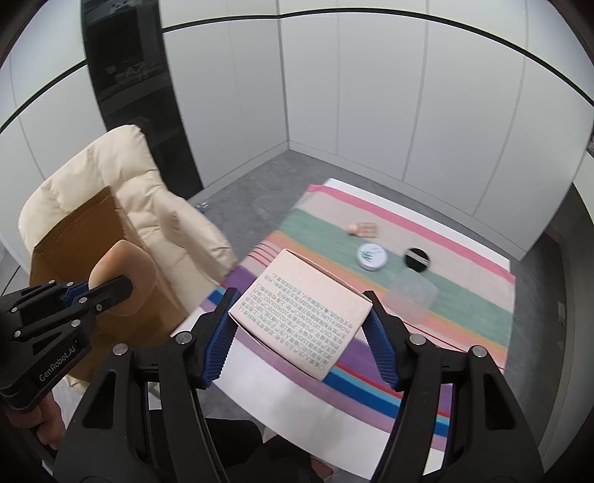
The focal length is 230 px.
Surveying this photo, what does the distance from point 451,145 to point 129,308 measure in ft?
4.059

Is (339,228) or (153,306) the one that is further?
(339,228)

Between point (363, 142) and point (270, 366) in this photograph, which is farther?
point (363, 142)

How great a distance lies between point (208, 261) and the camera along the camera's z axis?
1.372 feet

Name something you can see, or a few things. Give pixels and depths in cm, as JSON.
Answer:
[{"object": "small pink bottle", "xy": [362, 229], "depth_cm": 45.1}, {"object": "pale printed carton", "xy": [301, 308], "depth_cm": 9.3}]

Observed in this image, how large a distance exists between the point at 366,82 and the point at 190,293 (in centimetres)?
119.3

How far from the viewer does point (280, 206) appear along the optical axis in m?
1.225

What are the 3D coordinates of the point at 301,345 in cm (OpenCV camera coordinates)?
(0.1, 4.4, 8.4)

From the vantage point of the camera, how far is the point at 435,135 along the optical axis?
0.892 m

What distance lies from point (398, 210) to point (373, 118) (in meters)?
0.816

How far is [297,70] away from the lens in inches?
45.22

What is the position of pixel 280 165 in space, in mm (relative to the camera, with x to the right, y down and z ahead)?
(-120, -472, 1508)

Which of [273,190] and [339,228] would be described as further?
[273,190]

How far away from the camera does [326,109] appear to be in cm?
122.5

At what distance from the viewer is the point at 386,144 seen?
3.684 feet

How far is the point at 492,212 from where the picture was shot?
0.873 meters

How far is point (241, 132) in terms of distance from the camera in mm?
1267

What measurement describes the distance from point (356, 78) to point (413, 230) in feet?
3.125
